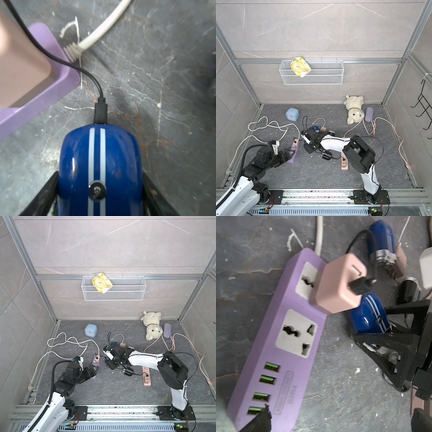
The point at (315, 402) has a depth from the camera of 19 cm.
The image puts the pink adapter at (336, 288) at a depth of 13 cm.
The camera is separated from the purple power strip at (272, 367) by 14 cm.
